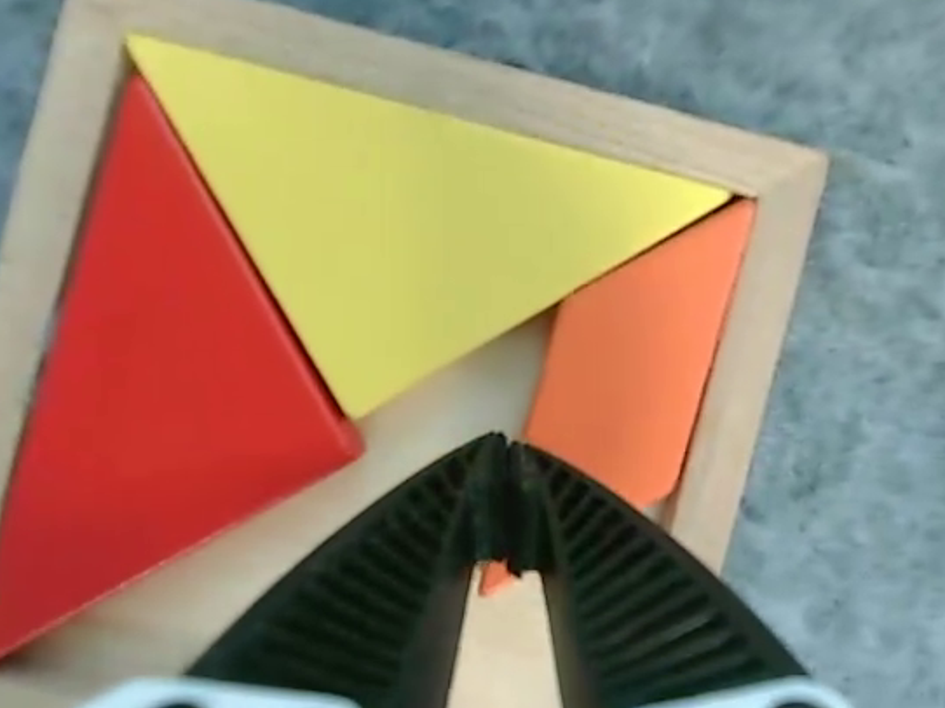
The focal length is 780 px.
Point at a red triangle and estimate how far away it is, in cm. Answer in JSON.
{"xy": [183, 412], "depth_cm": 11.2}
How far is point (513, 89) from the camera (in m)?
0.107
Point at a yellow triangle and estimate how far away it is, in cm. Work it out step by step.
Pixel: (408, 232)
Endpoints: (350, 413), (430, 112)
Size in pixels = √((430 − 350)² + (413 − 112)²) = 311 px
Actual size ≈ 4.4 cm
Depth = focal length × actual size / size in pixels = 780 × 4.4 / 311 = 11.0 cm
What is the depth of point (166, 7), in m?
0.105
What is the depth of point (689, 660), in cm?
8.2
